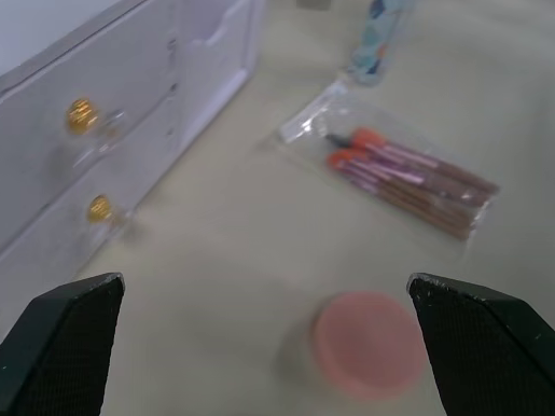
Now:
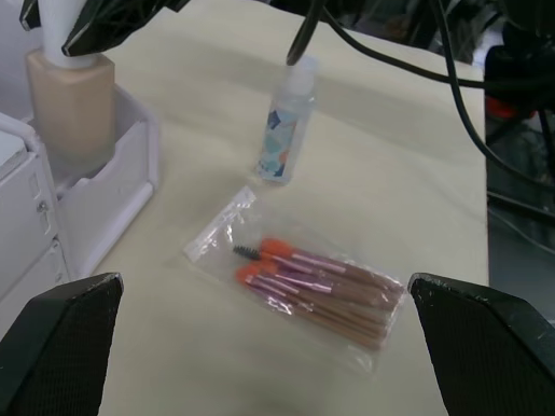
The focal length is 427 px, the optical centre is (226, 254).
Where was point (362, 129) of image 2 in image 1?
[460, 39]
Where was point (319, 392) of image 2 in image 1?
[406, 268]
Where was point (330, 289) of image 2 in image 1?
[421, 180]
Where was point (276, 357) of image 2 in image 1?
[365, 233]
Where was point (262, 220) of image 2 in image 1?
[353, 114]
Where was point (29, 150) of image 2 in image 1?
out of view
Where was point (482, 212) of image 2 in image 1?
out of view
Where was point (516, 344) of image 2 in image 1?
on the gripper
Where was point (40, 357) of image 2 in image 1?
on the gripper
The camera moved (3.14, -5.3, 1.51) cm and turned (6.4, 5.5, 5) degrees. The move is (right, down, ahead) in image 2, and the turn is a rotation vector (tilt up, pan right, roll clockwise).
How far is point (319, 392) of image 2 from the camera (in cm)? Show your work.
In image 1: (406, 268)
Lens distortion: small
Without the rotation = (406, 268) rotated by (-6.4, -5.5, -5) degrees = (363, 301)
Parallax in y = 301 - 392 = -91 px
Pixels from centre = 301 - 254 = 47 px
Depth = (focal length * move down - pixels from centre * move ahead) / parallax = (427 * (-5.3) - 47 * 1.51) / (-91) = (-2263.1 - 70.97) / (-91) = -2334.07 / (-91) = 25.6 cm
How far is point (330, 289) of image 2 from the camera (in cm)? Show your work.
In image 1: (421, 180)
Lens distortion: small
Without the rotation = (421, 180) rotated by (-6.4, -5.5, -5) degrees = (366, 216)
Parallax in y = 216 - 289 = -73 px
Pixels from centre = 216 - 254 = -38 px
Depth = (focal length * move down - pixels from centre * move ahead) / parallax = (427 * (-5.3) - (-38) * 1.51) / (-73) = (-2263.1 - (-57.38)) / (-73) = -2205.72 / (-73) = 30.2 cm
